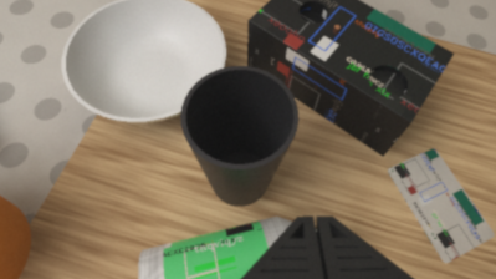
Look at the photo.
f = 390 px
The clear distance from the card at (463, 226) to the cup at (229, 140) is 4.1 in.
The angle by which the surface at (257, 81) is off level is 84 deg.
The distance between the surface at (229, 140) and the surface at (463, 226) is 8.2 in.
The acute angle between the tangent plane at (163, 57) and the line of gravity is 90 deg.
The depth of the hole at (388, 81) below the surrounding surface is 0.3 in.
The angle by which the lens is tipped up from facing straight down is 25 deg.
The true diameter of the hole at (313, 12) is 1.0 in.
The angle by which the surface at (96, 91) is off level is 46 deg.
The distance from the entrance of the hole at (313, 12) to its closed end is 0.5 in.
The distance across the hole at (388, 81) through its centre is 1.3 in.
